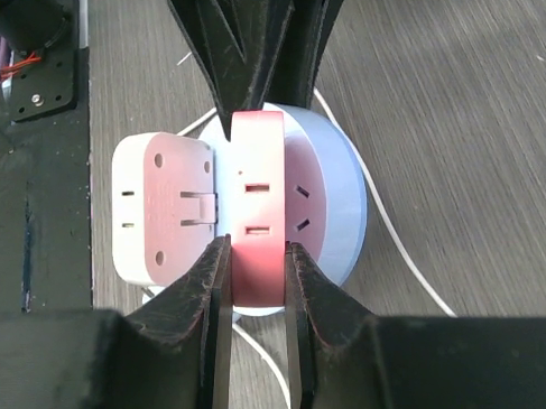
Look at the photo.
pixel <157, 397> camera range (metres): 0.046
distance camera to pixel <494, 281> (metres): 0.275
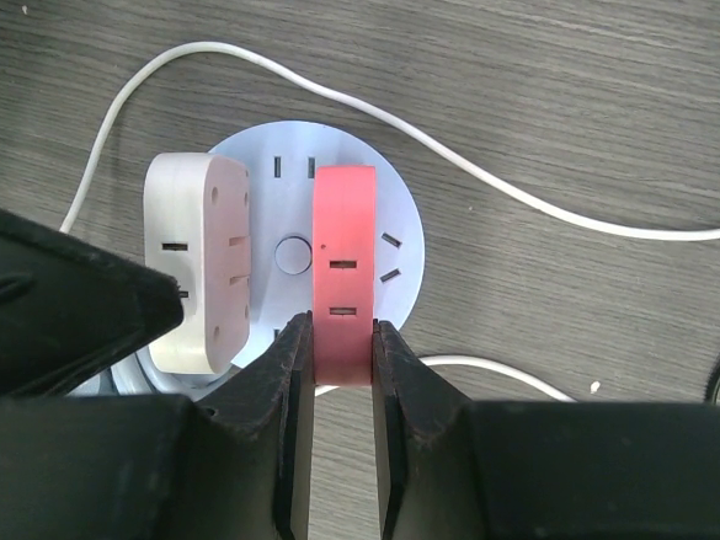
pixel <495, 144> camera range (metres): 0.203
distance camera to pixel <51, 67> (metres): 0.217
